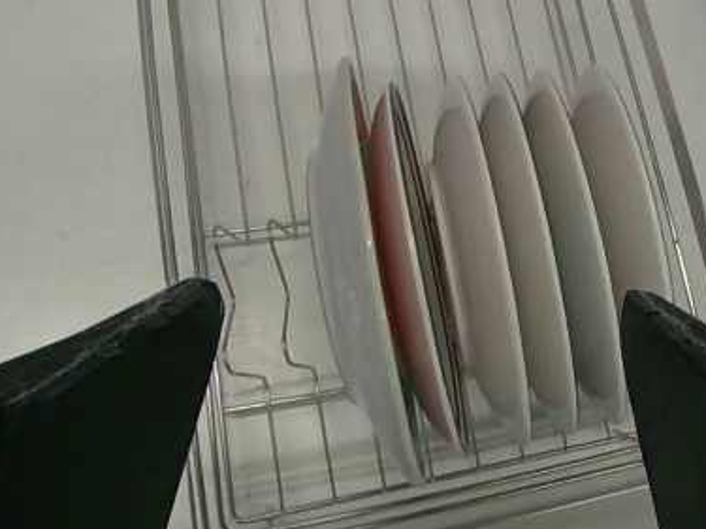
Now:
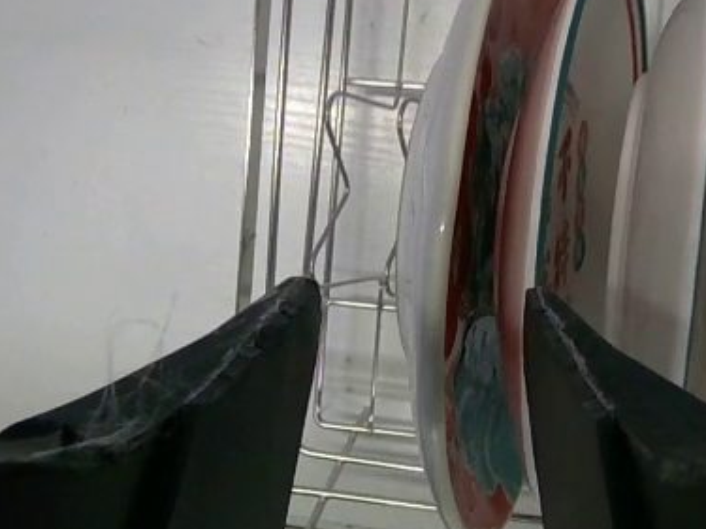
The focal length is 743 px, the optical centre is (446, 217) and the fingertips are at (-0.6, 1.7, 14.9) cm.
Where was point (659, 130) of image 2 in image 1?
[459, 194]
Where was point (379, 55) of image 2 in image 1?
[220, 217]
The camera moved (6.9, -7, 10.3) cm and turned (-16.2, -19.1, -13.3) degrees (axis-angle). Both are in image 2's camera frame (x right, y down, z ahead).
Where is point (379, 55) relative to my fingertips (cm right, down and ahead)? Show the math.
Same point in image 1: (220, 217)
Lens distortion: small
With the camera's turn undone = (220, 217) rotated by (16.2, 19.1, 13.3) degrees = (500, -19)
Shift in x = 500 - 379 = 121 px
Pixels from centre = 500 - 446 = 54 px
Depth = (focal length * move right - pixels from centre * move ahead) / shift = (743 * 6.9 - 54 * 10.3) / 121 = (5126.7 - 556.2) / 121 = 4570.5 / 121 = 37.8 cm
Right of the camera = (x - centre x) * depth / focal length = (379 - 446) * 37.8 / 743 = -3.4 cm
Down from the camera = (y - centre y) * depth / focal length = (55 - 217) * 37.8 / 743 = -8.2 cm
Offset = (right, down, depth) - fingertips = (-3.4, -8.2, 37.8) - (-0.6, 1.7, 14.9) = (-2.8, -9.9, 22.9) cm
Between the fingers? no
